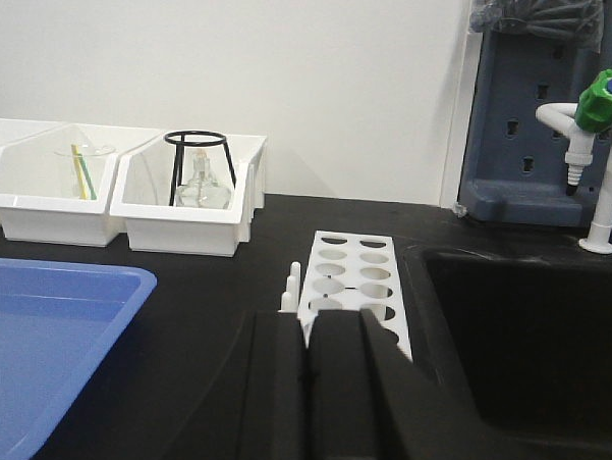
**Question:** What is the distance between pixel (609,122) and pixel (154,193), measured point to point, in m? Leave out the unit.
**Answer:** 0.537

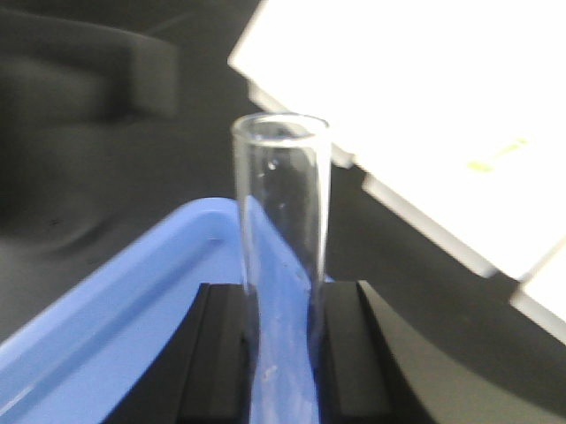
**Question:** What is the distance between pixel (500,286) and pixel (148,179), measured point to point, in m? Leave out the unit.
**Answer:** 0.336

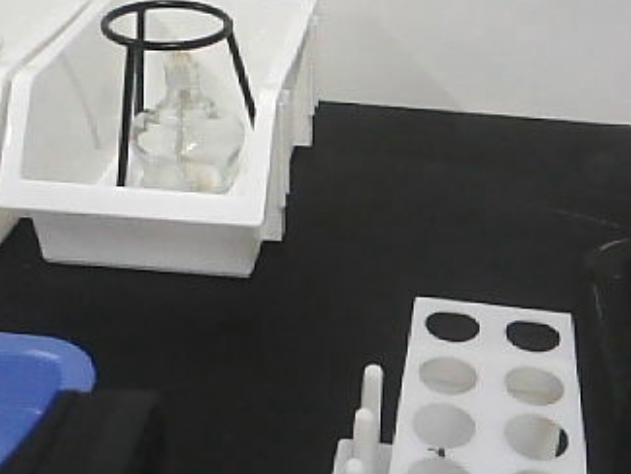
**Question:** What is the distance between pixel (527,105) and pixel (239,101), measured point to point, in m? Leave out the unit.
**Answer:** 0.271

